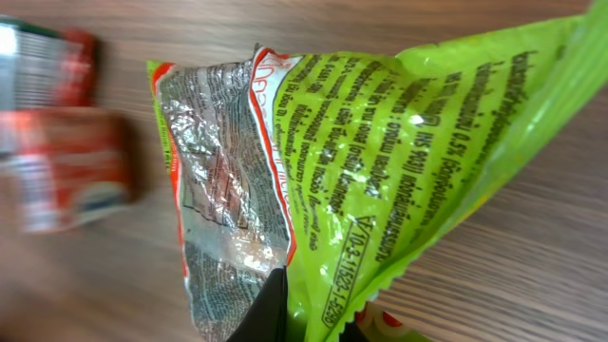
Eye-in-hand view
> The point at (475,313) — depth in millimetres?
155 mm
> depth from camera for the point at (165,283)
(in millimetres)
235 mm
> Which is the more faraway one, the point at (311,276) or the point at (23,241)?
the point at (23,241)
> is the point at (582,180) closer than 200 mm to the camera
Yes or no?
yes
